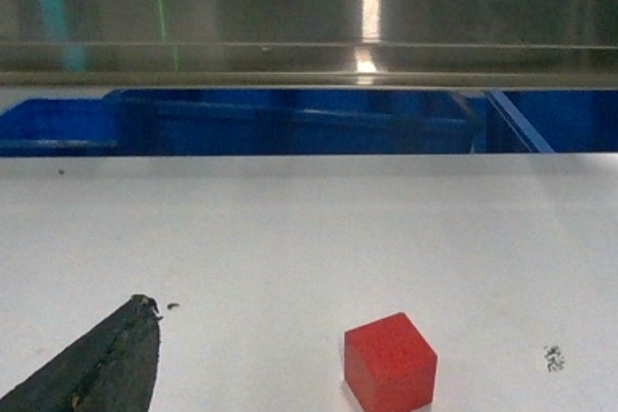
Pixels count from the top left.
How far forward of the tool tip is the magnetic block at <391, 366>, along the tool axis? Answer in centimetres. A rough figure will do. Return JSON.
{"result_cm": 15}

